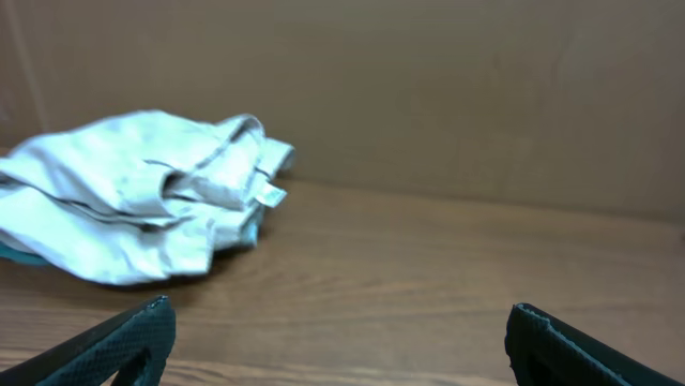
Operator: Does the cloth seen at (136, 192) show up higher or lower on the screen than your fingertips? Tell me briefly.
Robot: In the image, the cloth seen at (136, 192) appears higher than the fingertips.
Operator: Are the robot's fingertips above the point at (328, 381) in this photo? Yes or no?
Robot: Yes.
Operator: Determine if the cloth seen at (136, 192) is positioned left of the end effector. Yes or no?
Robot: yes
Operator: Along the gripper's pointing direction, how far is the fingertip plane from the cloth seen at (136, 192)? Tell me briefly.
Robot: Estimated 22 cm.
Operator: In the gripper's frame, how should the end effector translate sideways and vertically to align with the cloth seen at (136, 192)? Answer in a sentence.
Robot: You'd move 19 cm to the left and 7 cm down.
